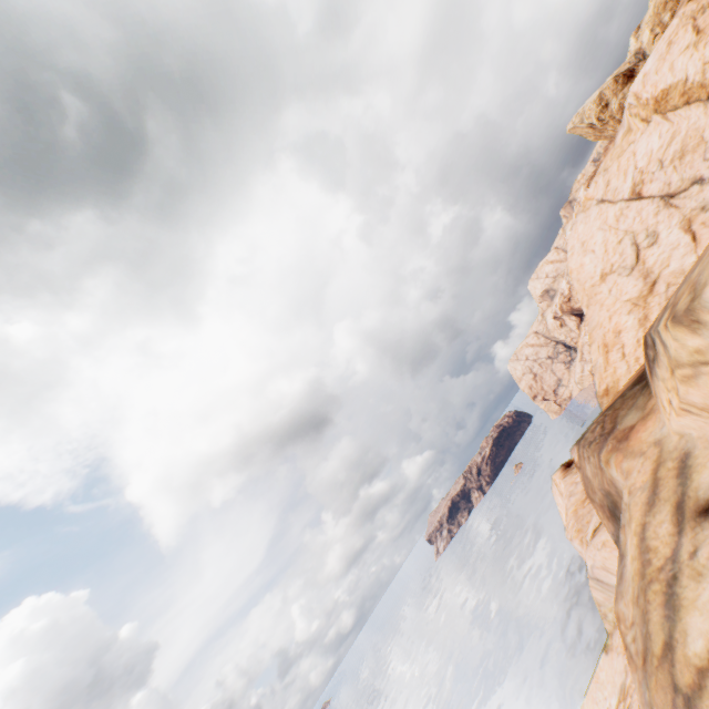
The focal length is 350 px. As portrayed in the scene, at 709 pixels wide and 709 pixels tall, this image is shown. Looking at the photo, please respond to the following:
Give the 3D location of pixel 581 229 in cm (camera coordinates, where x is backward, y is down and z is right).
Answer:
(-1891, -665, 1208)

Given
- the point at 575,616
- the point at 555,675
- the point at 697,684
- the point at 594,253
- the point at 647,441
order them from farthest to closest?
the point at 575,616 → the point at 555,675 → the point at 594,253 → the point at 647,441 → the point at 697,684

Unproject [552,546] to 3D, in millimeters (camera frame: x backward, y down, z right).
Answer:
(-74125, 40190, 41348)

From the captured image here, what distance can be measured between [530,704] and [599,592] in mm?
55825

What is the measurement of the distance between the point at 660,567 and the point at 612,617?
10203 millimetres

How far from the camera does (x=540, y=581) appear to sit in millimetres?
69688

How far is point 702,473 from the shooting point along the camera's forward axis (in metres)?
6.00

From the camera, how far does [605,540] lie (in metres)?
13.7

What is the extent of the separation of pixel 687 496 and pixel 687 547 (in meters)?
0.85

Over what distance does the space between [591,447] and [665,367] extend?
473cm

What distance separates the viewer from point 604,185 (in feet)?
57.5

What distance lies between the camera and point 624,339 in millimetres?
15438

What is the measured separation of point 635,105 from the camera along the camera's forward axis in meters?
14.3

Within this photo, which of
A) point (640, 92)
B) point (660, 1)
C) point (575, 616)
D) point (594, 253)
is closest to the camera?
point (640, 92)

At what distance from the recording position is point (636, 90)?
13.6 m

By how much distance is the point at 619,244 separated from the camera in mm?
16094

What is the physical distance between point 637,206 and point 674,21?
6.02 m

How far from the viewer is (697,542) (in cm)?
558

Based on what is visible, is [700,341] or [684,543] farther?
[684,543]

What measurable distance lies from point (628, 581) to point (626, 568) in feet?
0.83

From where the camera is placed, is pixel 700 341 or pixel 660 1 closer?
pixel 700 341

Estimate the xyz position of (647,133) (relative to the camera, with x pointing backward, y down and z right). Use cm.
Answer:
(-1458, -909, 1205)

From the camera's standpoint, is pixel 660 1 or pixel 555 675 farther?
pixel 660 1
